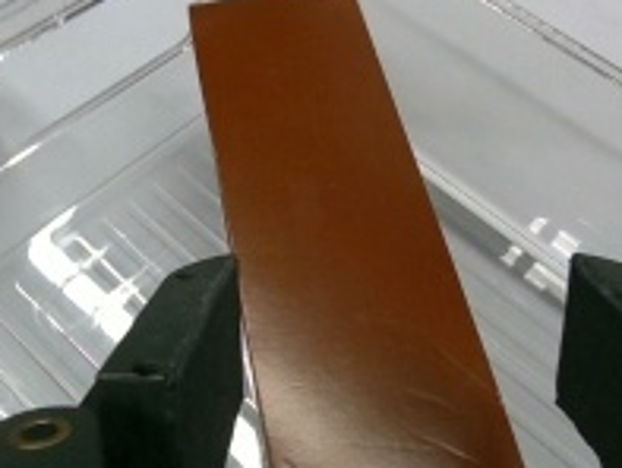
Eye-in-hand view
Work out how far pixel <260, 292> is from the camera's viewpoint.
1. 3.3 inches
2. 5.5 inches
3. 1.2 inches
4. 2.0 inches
2
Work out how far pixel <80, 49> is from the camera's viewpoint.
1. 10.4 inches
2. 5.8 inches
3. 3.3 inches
1
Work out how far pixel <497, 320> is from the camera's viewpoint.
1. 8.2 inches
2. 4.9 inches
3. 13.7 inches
1
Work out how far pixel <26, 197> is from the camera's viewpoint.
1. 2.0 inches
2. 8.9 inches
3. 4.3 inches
2
